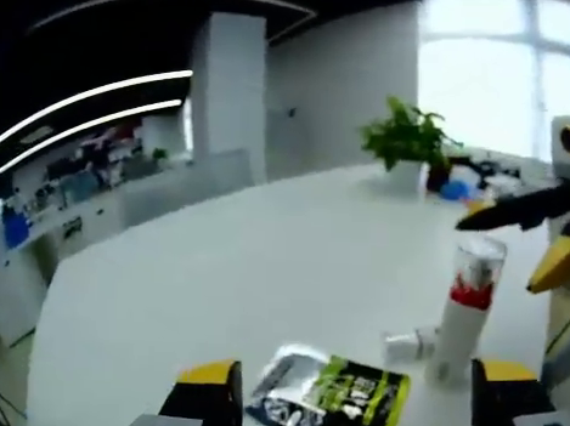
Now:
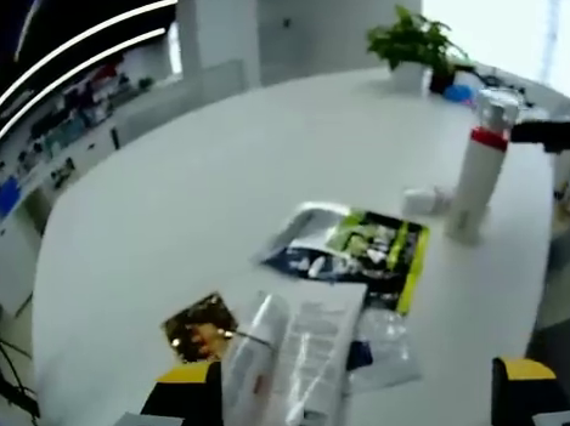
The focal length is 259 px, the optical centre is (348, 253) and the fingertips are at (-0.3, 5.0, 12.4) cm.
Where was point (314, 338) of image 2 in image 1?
out of view
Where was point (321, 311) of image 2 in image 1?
out of view
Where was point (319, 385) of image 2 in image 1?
out of view
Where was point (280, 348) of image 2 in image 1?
out of view
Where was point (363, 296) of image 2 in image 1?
out of view
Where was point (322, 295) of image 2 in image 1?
out of view
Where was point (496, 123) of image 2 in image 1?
[479, 279]
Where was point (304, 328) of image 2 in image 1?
out of view
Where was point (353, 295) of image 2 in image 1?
out of view
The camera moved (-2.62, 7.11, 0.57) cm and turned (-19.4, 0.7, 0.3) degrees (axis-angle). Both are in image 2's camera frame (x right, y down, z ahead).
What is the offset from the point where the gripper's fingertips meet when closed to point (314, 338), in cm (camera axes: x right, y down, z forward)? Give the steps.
In image 1: out of view, so can't triangulate
Depth: about 17.6 cm
Right of the camera: about -2.4 cm
Down from the camera: about 6.1 cm
From the fingertips = (right, down, depth) - fingertips = (-2.4, 6.1, 17.6) - (-0.3, 5.0, 12.4) = (-2.1, 1.1, 5.2) cm
Between the fingers? no
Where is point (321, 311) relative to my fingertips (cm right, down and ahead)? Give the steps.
In image 1: out of view, so can't triangulate
Depth: about 19.7 cm
Right of the camera = (x - centre x) * depth / focal length = (321 - 348) * 19.7 / 259 = -2.1 cm
Down from the camera = (y - centre y) * depth / focal length = (311 - 253) * 19.7 / 259 = 4.4 cm
From the fingertips = (right, down, depth) - fingertips = (-2.1, 4.4, 19.7) - (-0.3, 5.0, 12.4) = (-1.8, -0.6, 7.3) cm
Between the fingers? no
